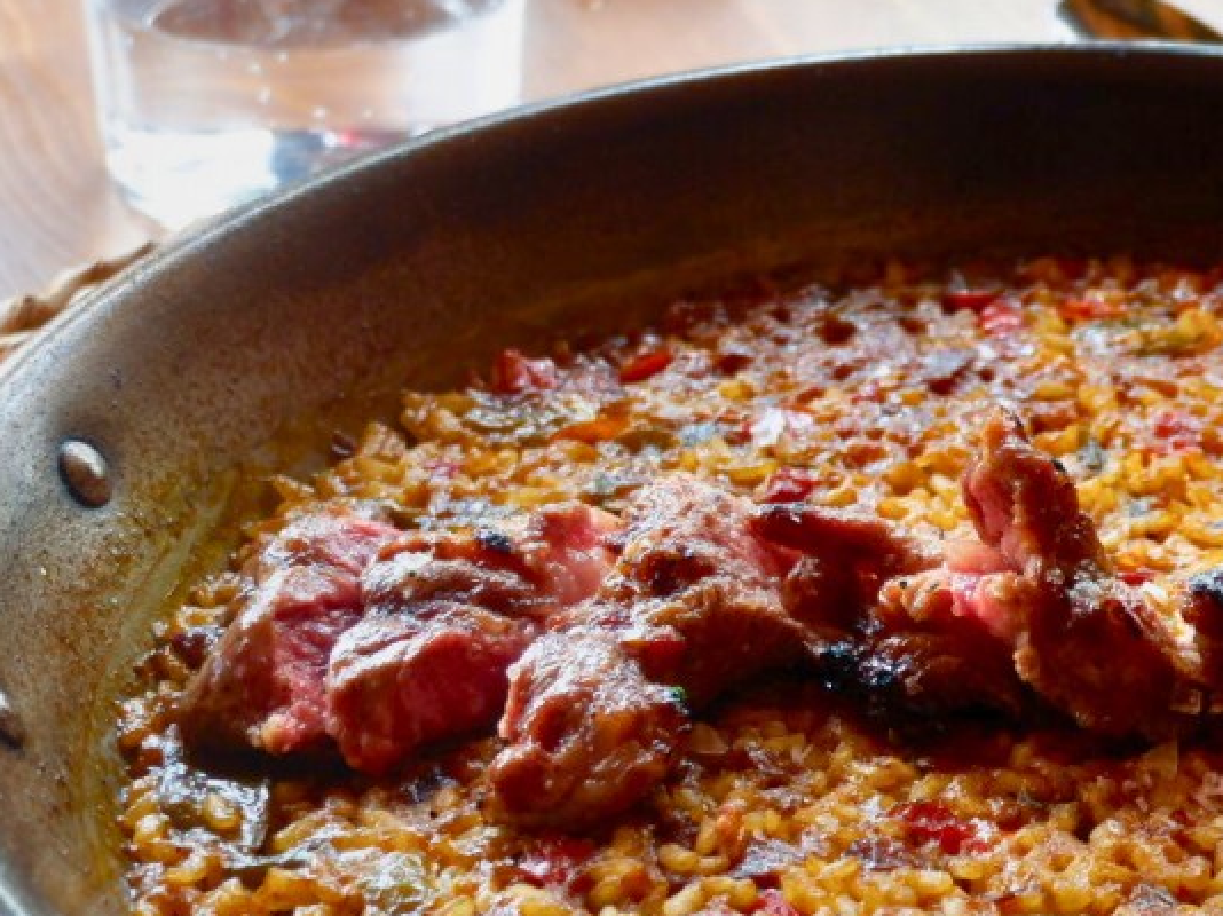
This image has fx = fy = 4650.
Question: Let me know the length of the charred pork piece near <1070, 594>.
Answer: about 4.8cm

Question: How far off is the charred pork piece near <1070, 594> from whoever took this picture?
Answer: about 64.5cm

Question: how far away is the saffron colored rice near <1098, 882> from the camera in this shot
Answer: about 63.3cm

